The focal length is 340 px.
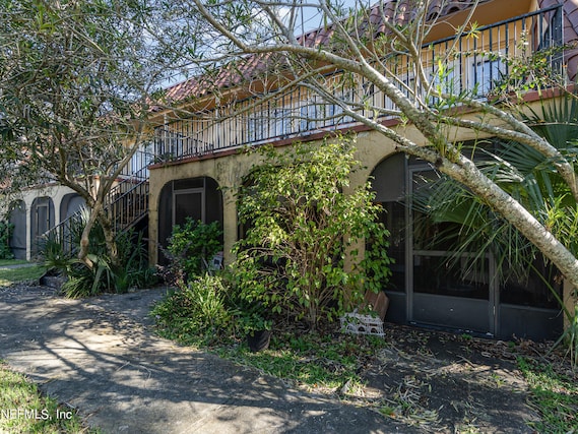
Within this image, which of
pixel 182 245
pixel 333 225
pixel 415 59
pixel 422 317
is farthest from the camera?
pixel 182 245

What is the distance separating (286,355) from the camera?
165 inches

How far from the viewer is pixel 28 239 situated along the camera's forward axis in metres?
14.4

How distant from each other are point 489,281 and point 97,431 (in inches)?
192

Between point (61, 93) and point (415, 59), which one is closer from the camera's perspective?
point (415, 59)

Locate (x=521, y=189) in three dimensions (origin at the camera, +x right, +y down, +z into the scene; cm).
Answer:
(239, -28, 353)

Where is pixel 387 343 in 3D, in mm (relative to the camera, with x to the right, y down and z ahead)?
(1327, 1699, 4609)

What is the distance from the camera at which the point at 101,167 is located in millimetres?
7400

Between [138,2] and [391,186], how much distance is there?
4.52 m

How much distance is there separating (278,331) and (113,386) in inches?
87.7

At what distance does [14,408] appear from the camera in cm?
292

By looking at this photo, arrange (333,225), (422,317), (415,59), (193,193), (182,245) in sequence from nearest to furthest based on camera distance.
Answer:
(415,59)
(333,225)
(422,317)
(182,245)
(193,193)

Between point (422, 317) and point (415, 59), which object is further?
point (422, 317)

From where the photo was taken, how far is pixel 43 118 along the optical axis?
5031 mm

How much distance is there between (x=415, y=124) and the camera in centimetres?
283

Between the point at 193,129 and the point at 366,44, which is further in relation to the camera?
the point at 193,129

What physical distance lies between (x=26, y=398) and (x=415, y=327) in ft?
16.0

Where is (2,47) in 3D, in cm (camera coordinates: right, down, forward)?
(-345, -204, 405)

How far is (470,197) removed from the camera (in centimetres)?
386

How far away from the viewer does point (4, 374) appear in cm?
356

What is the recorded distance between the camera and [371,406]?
3.07m

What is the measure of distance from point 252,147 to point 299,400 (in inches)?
172

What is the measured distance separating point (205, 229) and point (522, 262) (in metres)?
5.59
